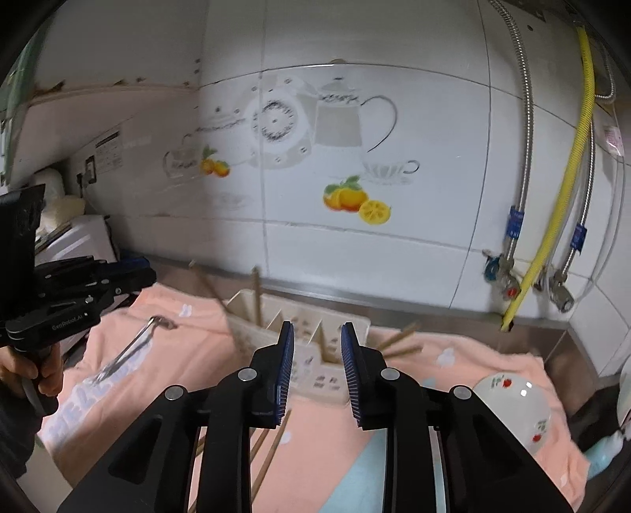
Point (138, 353) lies at roughly 39 cm from the camera.
When point (262, 202) and point (376, 63) are compared by camera distance, the farther is point (262, 202).
Measured in 3D, the distance from point (212, 189) to point (425, 181) is 35 cm.
From the camera's viewpoint, the closer of point (186, 288) and point (425, 181) is point (425, 181).
